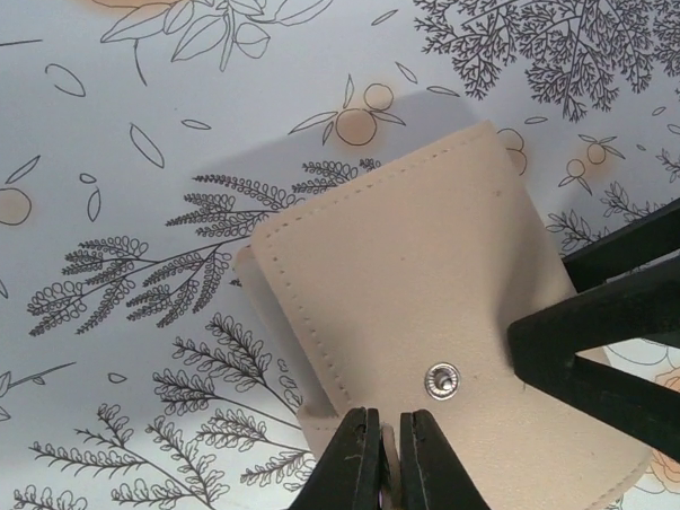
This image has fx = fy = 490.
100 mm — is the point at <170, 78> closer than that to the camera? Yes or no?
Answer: No.
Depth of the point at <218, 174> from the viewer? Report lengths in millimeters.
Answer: 132 mm.
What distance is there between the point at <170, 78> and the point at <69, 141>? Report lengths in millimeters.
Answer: 30 mm.
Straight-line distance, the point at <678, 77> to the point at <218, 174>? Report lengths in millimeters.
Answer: 151 mm.
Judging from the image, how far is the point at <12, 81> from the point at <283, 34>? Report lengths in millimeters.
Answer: 68 mm.
